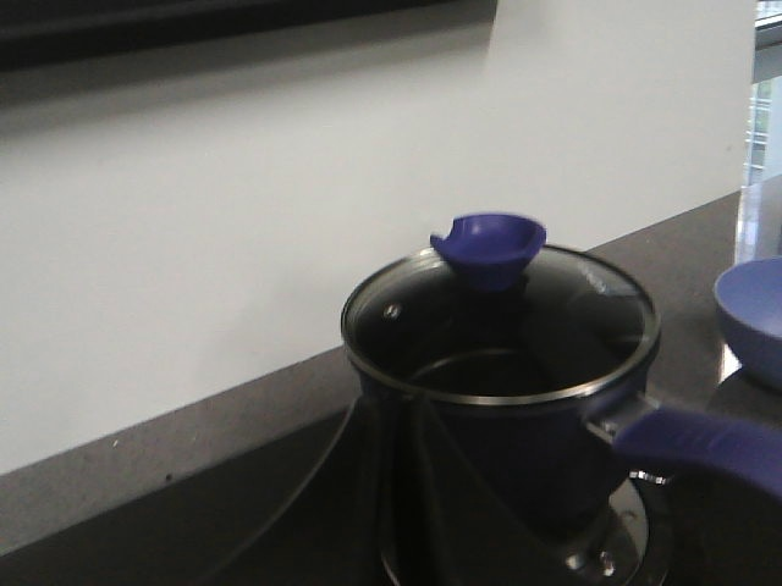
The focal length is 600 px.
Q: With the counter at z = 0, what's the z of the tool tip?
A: I'd estimate 10 inches.
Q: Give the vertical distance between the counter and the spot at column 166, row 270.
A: It's 5 inches up.
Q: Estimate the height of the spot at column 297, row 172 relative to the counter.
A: Its height is 7 inches.
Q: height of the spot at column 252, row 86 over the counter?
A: It's 10 inches up.
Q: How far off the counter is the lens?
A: It's 13 inches up.
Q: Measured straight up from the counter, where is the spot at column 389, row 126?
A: Its height is 8 inches.
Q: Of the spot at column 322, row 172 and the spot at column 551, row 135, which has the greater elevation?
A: The spot at column 322, row 172 is higher.
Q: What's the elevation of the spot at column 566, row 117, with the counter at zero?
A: Its height is 6 inches.
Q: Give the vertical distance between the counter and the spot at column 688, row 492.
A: Its height is 0 inches.
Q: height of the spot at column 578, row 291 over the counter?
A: It's 6 inches up.
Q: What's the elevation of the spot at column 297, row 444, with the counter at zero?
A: Its height is 0 inches.
